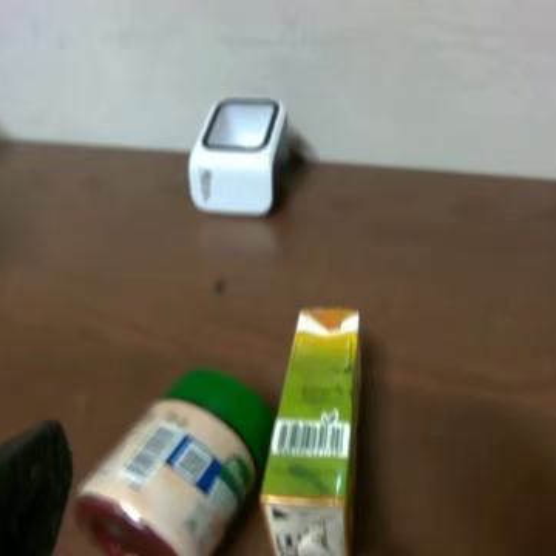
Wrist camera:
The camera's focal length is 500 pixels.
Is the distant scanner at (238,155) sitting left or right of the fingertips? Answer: Left.
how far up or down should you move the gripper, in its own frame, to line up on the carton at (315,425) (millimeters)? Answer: Down by 97 mm.
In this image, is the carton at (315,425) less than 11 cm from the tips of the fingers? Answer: No.
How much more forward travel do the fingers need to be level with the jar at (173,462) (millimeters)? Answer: ~92 mm.
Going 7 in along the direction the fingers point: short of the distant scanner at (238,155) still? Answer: Yes.
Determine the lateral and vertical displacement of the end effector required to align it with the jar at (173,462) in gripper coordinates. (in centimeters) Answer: Left by 6.2 cm, then down by 9.3 cm.
